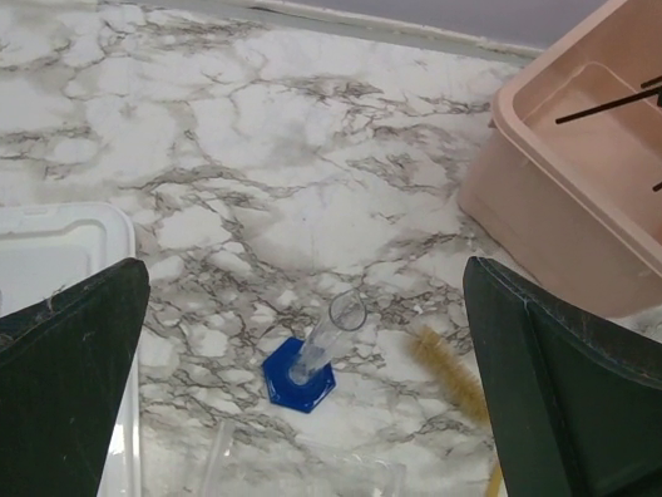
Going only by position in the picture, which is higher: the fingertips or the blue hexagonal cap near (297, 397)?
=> In the picture, the fingertips appear higher than the blue hexagonal cap near (297, 397).
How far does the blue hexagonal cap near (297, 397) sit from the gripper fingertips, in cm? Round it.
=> That's about 29 cm.
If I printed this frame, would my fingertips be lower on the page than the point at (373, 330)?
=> No.
